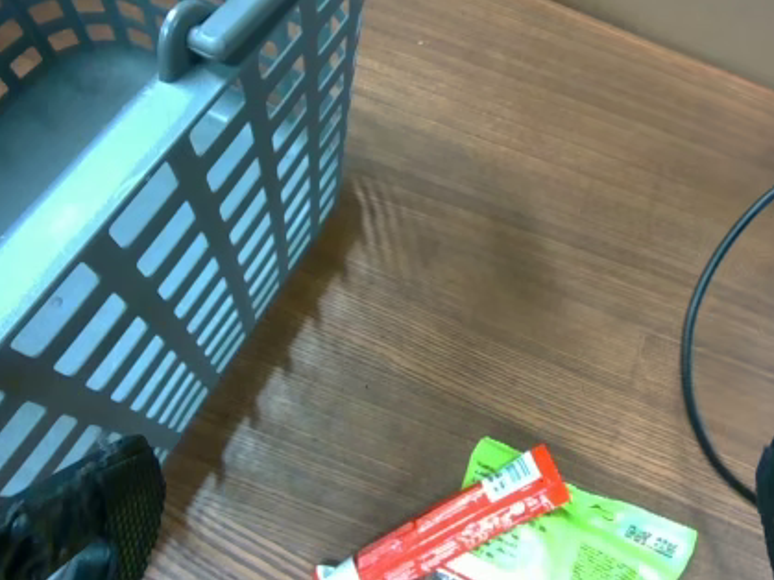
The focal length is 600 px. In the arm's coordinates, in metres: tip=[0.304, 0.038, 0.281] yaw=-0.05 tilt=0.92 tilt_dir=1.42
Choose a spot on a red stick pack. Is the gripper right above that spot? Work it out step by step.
Red stick pack: pixel (471, 518)
Going straight down, the gripper lands at: (398, 528)
Error right in the image ≈ 0.041 m
Error up in the image ≈ 0.006 m
Image right, in the arm's axes = (cos(yaw), sin(yaw)) = (cos(-0.05), sin(-0.05)) = (0.999, -0.050)
Image up, in the arm's axes = (-sin(yaw), cos(yaw)) = (0.050, 0.999)
Move = error right × image right + error up × image up = 0.041 × (0.999, -0.050) + 0.006 × (0.050, 0.999) = (0.041, 0.004) m
Target = tip + move = (0.304, 0.038) + (0.041, 0.004) = (0.345, 0.042) m
Length of the move = √(0.041² + 0.004²) = 0.041 m
Lined up (within 0.02 m)? 0.041 ≥ 0.02, so no
